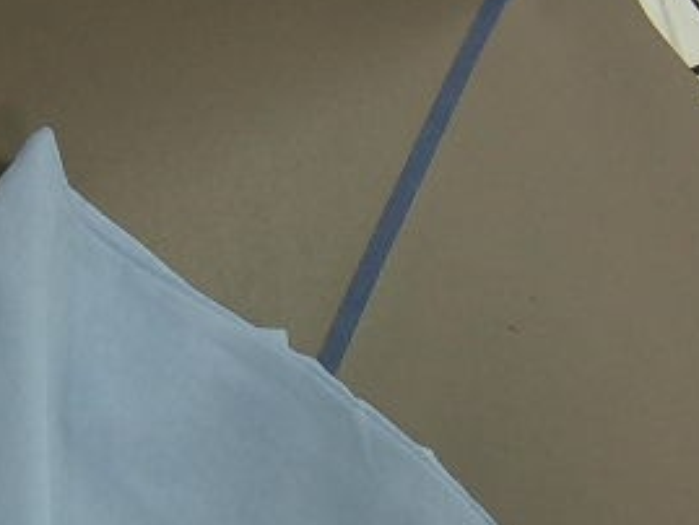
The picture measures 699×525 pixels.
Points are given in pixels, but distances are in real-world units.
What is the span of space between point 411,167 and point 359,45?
2.07 inches

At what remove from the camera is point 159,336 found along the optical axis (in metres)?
0.394

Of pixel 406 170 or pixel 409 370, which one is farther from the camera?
pixel 406 170

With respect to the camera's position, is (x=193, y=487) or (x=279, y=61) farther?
(x=279, y=61)

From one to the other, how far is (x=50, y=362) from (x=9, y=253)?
0.118 feet

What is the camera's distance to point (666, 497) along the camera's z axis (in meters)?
0.552

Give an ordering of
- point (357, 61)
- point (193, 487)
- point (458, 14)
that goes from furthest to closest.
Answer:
point (458, 14), point (357, 61), point (193, 487)

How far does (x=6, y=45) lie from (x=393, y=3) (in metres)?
0.187

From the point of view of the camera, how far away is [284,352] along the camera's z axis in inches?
16.83

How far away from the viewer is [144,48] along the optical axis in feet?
1.390

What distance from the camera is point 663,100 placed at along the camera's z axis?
634mm

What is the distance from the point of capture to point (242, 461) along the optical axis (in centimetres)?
40.2

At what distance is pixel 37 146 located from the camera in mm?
382

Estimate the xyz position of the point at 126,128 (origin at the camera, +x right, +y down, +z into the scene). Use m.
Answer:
(-0.075, -0.045, 0.409)

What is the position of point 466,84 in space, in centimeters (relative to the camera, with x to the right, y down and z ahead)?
(4.9, -7.5, 53.6)

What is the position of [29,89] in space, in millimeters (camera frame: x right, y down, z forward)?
(-103, -56, 388)

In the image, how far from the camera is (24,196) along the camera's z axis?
0.374 metres

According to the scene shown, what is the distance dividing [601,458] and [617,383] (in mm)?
40

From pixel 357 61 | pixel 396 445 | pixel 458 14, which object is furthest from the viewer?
pixel 458 14

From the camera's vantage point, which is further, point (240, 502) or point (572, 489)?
point (572, 489)

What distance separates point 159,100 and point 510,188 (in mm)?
179

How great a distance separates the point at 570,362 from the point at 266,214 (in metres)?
0.166

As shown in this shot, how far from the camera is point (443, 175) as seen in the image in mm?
510
